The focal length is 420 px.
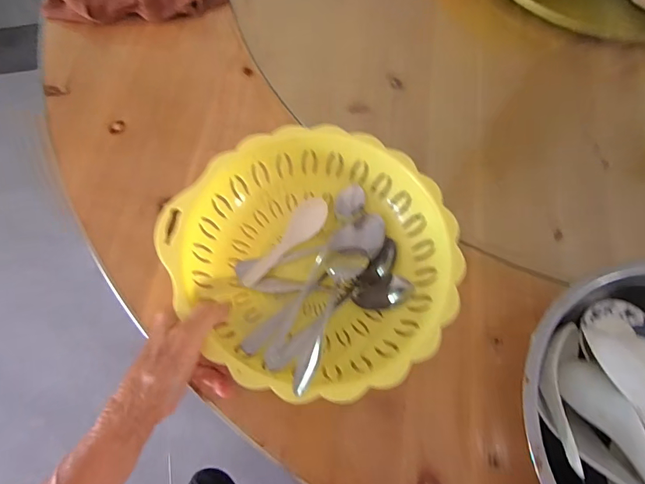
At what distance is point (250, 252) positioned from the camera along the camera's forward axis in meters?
0.428

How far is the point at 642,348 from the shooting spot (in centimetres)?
37.9

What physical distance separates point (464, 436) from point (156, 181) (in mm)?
401

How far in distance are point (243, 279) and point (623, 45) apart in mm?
553

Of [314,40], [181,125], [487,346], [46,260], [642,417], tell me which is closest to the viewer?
[642,417]

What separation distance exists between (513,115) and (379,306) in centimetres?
28.5

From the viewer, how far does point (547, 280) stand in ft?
1.413

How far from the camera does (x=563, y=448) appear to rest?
323 mm

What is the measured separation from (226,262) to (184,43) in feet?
1.020

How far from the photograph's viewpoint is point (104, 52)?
51.9cm

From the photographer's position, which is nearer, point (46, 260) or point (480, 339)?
point (480, 339)

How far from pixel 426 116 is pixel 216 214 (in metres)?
0.272

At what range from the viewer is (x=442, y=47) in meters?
0.549

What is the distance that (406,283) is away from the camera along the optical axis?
0.409m

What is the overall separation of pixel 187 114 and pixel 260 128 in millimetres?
89

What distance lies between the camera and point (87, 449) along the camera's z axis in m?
0.282

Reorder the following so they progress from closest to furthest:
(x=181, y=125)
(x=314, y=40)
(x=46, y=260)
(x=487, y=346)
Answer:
(x=487, y=346) → (x=181, y=125) → (x=314, y=40) → (x=46, y=260)

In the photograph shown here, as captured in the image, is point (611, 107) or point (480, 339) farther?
point (611, 107)

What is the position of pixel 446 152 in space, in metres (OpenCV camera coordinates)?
(0.137, -0.101, 0.489)

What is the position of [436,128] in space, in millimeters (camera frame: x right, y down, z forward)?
(129, -130, 499)

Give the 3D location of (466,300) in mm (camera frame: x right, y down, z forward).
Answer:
(140, 57, 426)

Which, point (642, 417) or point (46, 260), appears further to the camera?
point (46, 260)

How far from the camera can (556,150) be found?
49.9 cm
